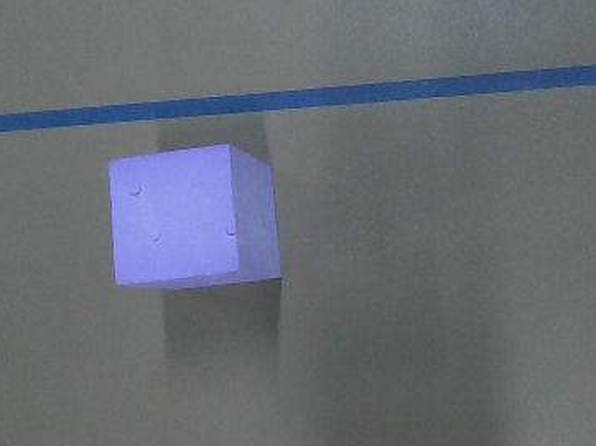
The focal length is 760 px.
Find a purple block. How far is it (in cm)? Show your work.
Pixel: (193, 209)
Opposite edges: (112, 224), (273, 210)
Size in the image = √((273 - 112)² + (224 - 210)²) = 162 px
Actual size ≈ 8.0 cm
Depth = focal length × actual size / size in the image = 760 × 8.0 / 162 = 37.5 cm
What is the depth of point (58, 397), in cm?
42.1
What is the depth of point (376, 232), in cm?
39.7
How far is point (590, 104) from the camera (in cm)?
38.2
